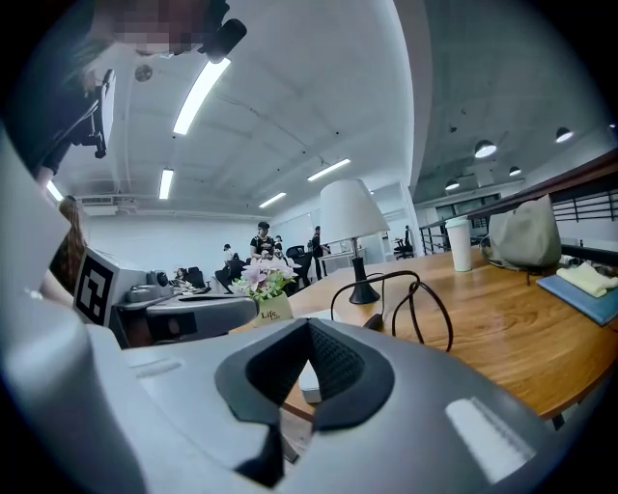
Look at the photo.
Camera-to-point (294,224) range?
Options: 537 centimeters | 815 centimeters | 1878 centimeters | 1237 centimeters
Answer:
537 centimeters
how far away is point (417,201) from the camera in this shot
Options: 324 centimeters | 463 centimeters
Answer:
463 centimeters
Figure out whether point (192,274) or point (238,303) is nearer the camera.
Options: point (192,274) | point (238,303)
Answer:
point (238,303)
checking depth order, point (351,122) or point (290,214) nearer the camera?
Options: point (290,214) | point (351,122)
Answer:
point (351,122)
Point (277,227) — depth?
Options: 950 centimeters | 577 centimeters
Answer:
577 centimeters
